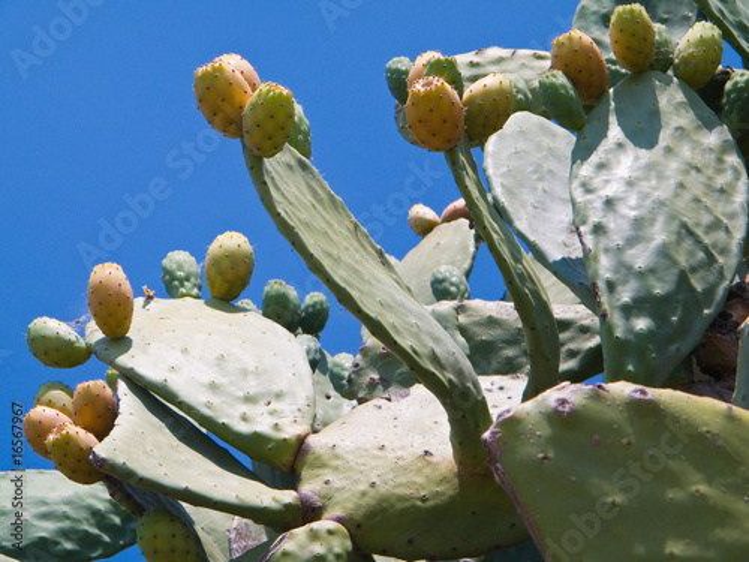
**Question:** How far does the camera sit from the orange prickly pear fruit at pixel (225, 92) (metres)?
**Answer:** 1.49 m

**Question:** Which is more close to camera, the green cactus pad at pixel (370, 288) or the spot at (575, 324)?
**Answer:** The green cactus pad at pixel (370, 288)

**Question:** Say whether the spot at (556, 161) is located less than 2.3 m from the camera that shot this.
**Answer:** Yes

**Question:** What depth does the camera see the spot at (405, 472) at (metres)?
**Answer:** 1.50 m

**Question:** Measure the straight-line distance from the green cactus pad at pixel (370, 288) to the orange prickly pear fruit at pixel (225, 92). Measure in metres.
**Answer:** 0.21 m

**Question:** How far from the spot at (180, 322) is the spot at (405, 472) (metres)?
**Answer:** 0.32 m

